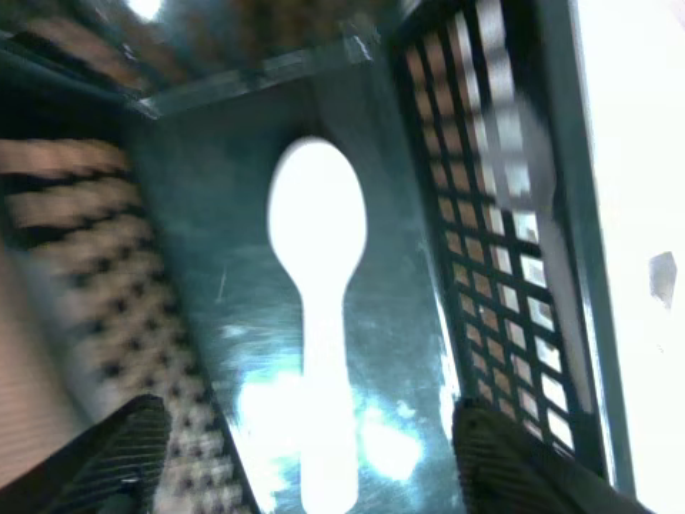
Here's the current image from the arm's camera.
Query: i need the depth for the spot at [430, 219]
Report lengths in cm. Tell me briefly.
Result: I'd estimate 17.9 centimetres.
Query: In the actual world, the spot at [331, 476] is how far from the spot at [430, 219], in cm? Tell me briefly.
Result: My estimate is 11.8 centimetres.
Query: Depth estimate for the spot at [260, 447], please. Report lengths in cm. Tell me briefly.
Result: I'd estimate 19.2 centimetres.
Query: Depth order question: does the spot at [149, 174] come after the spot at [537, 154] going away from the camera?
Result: Yes.
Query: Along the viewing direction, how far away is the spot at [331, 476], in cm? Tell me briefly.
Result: 20.1 centimetres, roughly.
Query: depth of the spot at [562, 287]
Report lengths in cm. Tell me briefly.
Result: 12.0 centimetres.
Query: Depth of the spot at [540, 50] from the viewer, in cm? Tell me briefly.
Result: I'd estimate 10.3 centimetres.
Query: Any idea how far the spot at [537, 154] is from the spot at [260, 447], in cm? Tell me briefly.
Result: Best guess: 15.3 centimetres.
